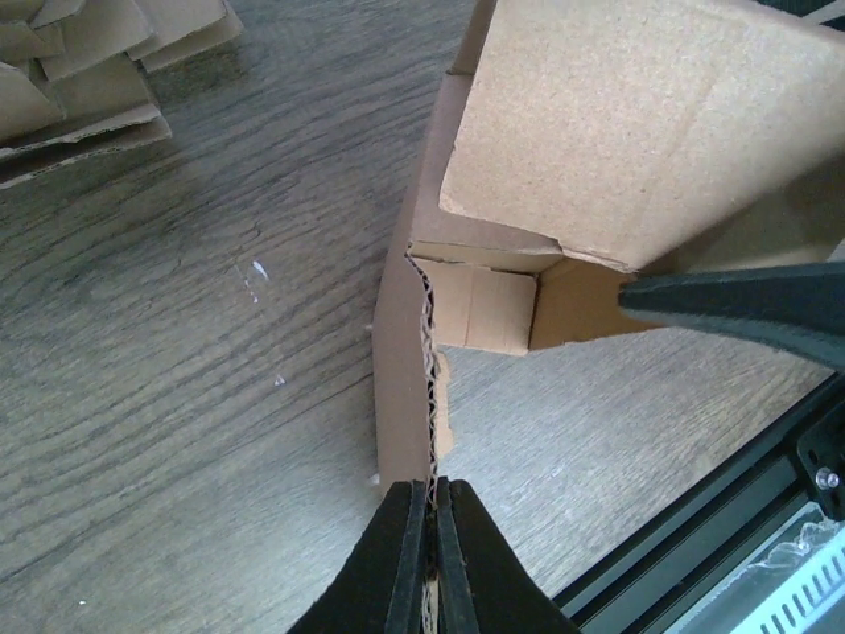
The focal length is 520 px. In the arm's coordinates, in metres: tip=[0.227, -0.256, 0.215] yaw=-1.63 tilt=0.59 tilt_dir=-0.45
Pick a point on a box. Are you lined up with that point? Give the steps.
Box: pixel (479, 276)
Where the gripper would land: (341, 419)
Error right in the picture ≈ 0.079 m
Error up in the picture ≈ 0.083 m
Picture right, in the arm's axes = (cos(yaw), sin(yaw)) = (cos(-1.63), sin(-1.63)) = (-0.059, -0.998)
Picture up, in the arm's axes = (-sin(yaw), cos(yaw)) = (0.998, -0.059)
Move = error right × picture right + error up × picture up = 0.079 × (-0.059, -0.998) + 0.083 × (0.998, -0.059) = (0.078, -0.084) m
Target = tip + move = (0.227, -0.256) + (0.078, -0.084) = (0.305, -0.340) m
Distance to move = √(0.078² + (-0.084)²) = 0.115 m
Lined up (within 0.02 m)? 0.115 ≥ 0.02, so no
